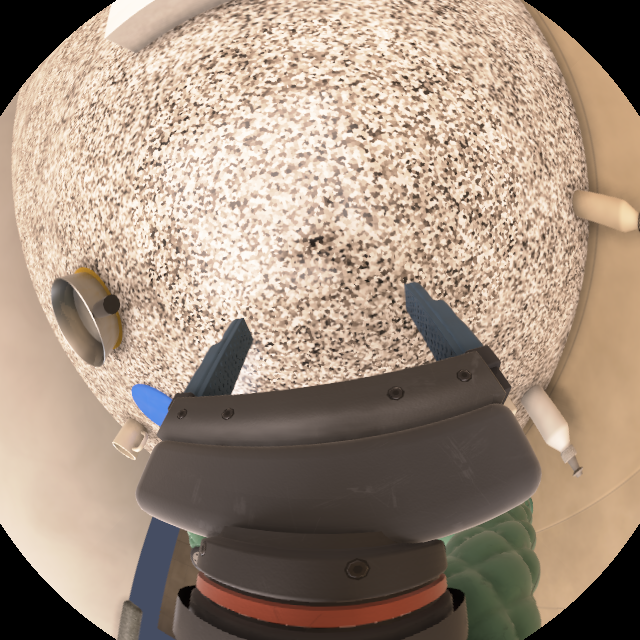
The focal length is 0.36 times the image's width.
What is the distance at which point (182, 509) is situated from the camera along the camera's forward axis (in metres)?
0.035

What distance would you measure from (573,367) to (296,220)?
1.889 ft

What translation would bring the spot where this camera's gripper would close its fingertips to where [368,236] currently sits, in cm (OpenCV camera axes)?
(4.6, -7.9, 6.2)

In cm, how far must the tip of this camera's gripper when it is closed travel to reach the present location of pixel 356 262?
10.0

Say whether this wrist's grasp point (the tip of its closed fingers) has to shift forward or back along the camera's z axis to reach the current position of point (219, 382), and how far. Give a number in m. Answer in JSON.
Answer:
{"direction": "back", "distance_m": 0.043}

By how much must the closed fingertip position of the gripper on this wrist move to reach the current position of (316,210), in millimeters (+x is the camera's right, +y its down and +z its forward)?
(-6, -101, 51)

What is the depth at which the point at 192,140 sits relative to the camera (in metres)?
0.162

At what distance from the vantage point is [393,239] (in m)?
0.215

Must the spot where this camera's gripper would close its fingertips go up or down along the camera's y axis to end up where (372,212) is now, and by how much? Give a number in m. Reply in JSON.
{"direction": "up", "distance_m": 0.101}

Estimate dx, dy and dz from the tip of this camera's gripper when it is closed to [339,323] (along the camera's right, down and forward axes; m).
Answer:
(0.020, 0.009, 0.112)

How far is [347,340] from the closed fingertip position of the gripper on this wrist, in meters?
0.130

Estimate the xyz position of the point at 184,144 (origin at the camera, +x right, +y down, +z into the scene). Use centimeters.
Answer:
(-14.5, -18.8, 16.3)

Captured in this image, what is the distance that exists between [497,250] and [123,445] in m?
0.808

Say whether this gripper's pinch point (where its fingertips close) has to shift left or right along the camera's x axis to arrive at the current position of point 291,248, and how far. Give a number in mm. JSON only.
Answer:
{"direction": "left", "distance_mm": 32}

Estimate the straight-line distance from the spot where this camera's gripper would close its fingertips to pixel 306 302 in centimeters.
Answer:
10.3

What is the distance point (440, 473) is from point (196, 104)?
0.321 metres

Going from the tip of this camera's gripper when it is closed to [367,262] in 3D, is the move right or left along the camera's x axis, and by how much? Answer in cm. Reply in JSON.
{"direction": "right", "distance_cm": 4.7}

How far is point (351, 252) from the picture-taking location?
0.224 meters

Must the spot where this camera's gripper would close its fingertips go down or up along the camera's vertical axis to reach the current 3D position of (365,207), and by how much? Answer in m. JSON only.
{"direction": "up", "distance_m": 0.105}

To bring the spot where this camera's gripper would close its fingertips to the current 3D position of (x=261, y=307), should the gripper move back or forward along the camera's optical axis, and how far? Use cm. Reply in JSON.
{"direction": "forward", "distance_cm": 10.4}
